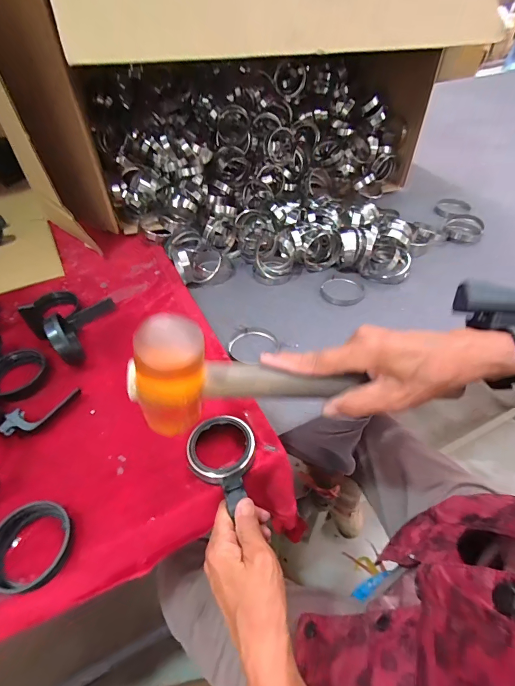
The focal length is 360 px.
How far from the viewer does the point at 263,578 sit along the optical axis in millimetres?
293

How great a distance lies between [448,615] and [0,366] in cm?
52.3

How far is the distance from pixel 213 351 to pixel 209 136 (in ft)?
1.71

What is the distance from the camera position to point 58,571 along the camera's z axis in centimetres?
31.9

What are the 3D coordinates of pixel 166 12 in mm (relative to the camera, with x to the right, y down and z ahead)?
(-181, -655, 704)

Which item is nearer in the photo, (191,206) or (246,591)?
(246,591)

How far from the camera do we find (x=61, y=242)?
2.274 feet

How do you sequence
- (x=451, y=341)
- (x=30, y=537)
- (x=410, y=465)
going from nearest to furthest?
(x=451, y=341) → (x=30, y=537) → (x=410, y=465)

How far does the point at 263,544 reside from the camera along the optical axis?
31.0 cm

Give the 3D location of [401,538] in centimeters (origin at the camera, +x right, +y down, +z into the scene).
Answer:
(18.2, 24.8, 45.1)

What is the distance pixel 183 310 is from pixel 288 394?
29.3 centimetres

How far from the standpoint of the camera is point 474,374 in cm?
28.6

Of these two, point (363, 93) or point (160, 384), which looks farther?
point (363, 93)

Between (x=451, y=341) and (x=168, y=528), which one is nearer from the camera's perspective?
(x=451, y=341)

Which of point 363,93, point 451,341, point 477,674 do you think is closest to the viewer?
point 477,674

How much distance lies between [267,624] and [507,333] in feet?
1.01

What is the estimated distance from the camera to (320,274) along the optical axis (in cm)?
63.8

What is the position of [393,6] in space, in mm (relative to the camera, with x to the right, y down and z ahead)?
(196, -486, 512)

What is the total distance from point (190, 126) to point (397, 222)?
48.4 centimetres

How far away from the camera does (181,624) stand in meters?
0.47

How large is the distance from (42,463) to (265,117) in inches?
31.50

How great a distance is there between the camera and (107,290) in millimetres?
589

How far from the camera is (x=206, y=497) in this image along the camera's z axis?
1.195 feet
